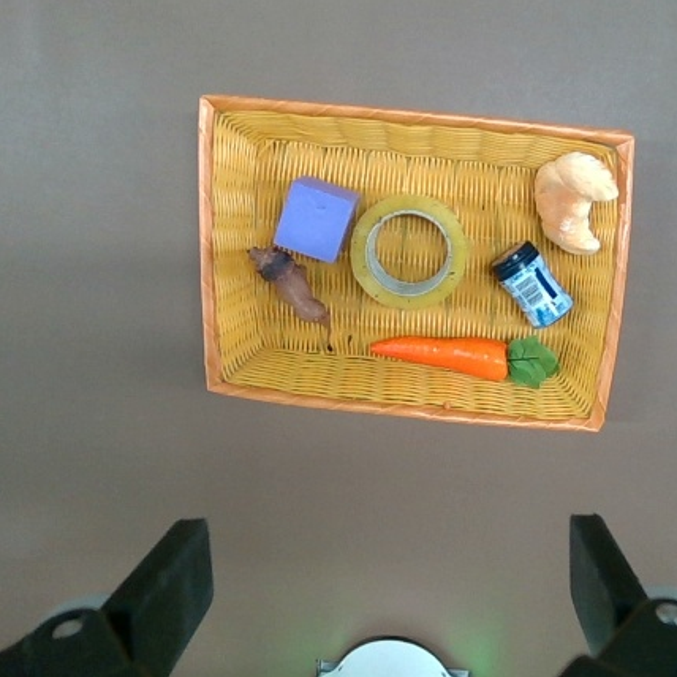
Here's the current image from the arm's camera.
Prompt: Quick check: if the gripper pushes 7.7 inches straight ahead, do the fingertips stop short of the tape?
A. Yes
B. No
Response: A

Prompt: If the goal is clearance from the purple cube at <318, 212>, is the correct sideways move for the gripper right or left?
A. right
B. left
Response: A

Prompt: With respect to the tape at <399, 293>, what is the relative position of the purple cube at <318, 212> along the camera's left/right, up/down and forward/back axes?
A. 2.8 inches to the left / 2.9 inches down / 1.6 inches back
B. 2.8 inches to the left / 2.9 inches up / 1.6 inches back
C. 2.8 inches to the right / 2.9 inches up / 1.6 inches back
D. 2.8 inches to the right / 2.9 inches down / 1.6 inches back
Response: B

